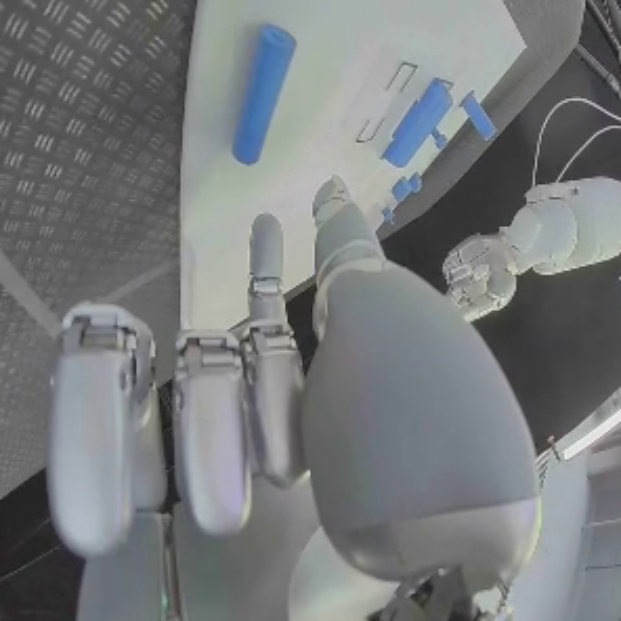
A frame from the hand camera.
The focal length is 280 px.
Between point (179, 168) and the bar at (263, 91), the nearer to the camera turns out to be the bar at (263, 91).
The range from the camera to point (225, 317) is 13.0 inches.
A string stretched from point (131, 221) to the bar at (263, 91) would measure 3.4 inches.
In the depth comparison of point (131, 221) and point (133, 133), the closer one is point (133, 133).
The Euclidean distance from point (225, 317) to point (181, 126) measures 9.4 inches.
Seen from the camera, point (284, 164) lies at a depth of 6.8 inches.
